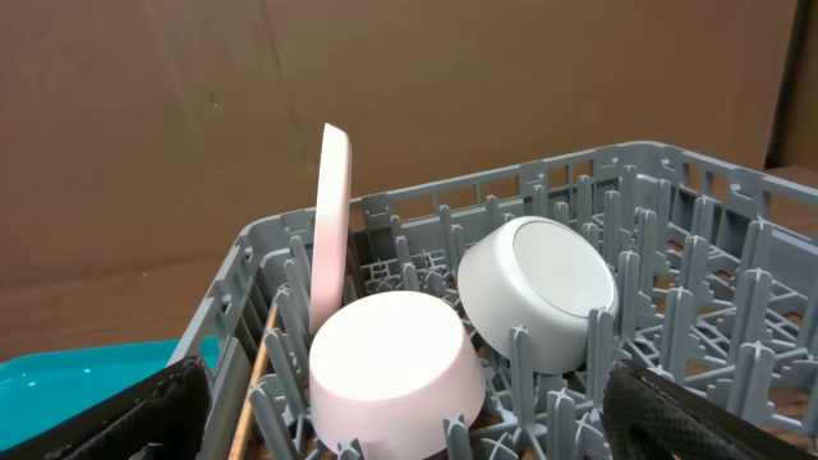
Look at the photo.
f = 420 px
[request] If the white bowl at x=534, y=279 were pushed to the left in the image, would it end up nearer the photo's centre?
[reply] yes
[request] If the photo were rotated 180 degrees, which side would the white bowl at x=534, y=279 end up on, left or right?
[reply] left
